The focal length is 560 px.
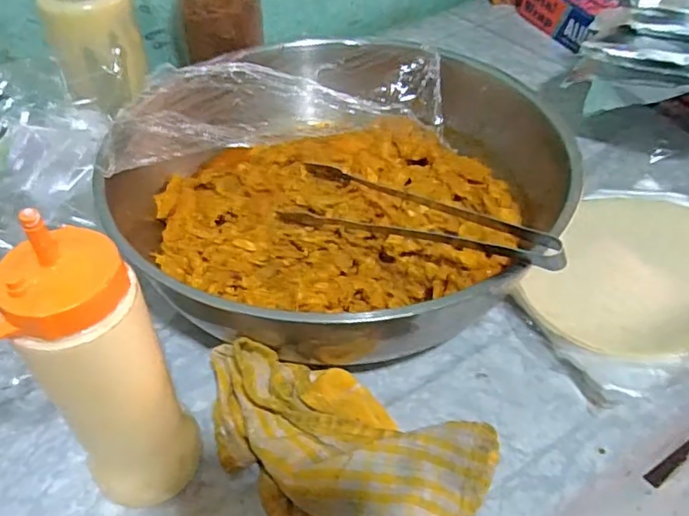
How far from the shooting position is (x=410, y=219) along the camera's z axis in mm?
468

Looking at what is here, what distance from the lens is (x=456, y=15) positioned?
0.914 metres

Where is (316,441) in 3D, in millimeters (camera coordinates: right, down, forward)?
(-19, 121, 365)

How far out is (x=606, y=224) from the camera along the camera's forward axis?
1.725ft

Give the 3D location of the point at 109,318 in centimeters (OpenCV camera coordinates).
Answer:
(-11.3, 2.9, 26.1)

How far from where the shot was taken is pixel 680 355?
402 mm

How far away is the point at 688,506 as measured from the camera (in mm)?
1090

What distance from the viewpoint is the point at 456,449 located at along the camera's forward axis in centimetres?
34.6

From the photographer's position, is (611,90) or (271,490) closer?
(271,490)

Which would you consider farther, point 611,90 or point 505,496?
point 611,90

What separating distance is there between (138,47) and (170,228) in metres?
0.178

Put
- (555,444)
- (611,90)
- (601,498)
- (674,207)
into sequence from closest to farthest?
1. (555,444)
2. (674,207)
3. (611,90)
4. (601,498)

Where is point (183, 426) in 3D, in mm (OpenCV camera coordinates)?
(-106, 110, 356)

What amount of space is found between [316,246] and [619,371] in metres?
0.237

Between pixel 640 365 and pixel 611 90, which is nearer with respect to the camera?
pixel 640 365

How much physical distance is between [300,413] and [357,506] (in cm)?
6.7

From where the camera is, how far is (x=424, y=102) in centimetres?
57.0

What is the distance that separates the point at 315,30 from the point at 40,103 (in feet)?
1.401

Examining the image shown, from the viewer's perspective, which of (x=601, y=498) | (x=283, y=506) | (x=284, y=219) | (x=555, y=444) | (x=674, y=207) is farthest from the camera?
(x=601, y=498)

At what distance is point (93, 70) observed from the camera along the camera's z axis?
51.0cm

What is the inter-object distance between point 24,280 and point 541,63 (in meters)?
0.729

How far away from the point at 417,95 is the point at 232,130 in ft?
0.618

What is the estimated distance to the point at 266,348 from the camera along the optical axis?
376 millimetres
